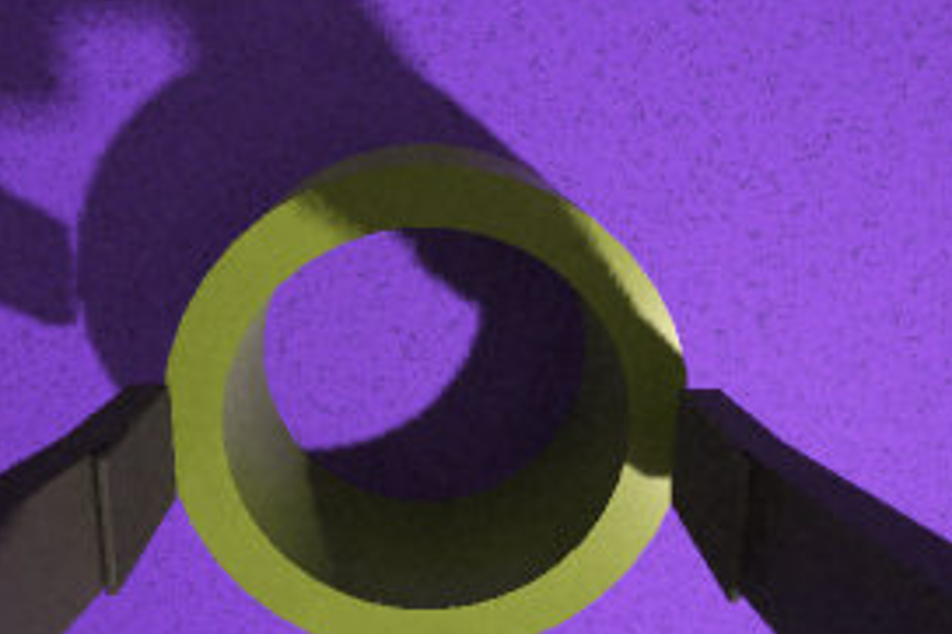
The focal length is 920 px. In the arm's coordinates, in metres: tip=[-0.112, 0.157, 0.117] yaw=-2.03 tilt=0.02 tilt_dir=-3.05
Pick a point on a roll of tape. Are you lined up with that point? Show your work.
Roll of tape: pixel (453, 544)
Going straight down, the gripper lands at: (421, 356)
Error right in the image ≈ 0.007 m
Error up in the image ≈ -0.037 m
Image right, in the arm's axes = (cos(yaw), sin(yaw)) = (cos(-2.03), sin(-2.03)) = (-0.443, -0.896)
Image up, in the arm's axes = (-sin(yaw), cos(yaw)) = (0.896, -0.443)
Move = error right × image right + error up × image up = 0.007 × (-0.443, -0.896) + (-0.037) × (0.896, -0.443) = (-0.036, 0.010) m
New position = tip + move = (-0.112, 0.157) + (-0.036, 0.010) = (-0.148, 0.167) m
Distance to move = √((-0.036)² + 0.010²) = 0.037 m
Lined up (within 0.02 m)? 0.037 ≥ 0.02, so no
